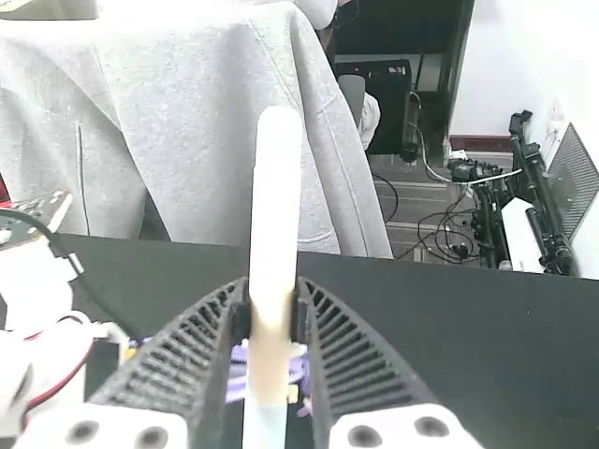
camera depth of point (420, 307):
434 millimeters
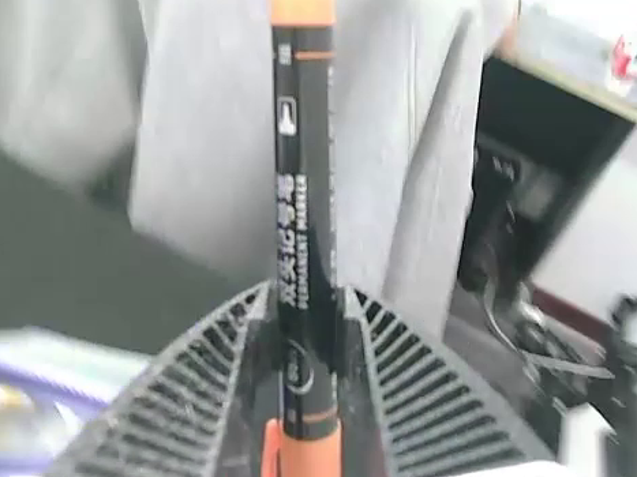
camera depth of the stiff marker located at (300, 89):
116 millimeters
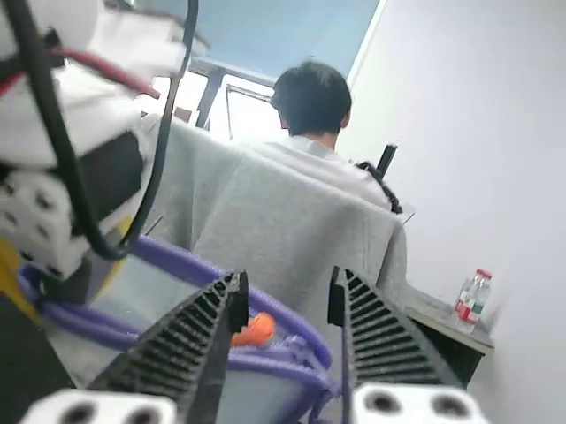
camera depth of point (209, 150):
572 millimeters
